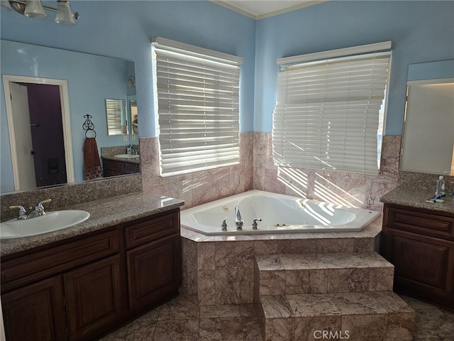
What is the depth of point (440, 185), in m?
2.676
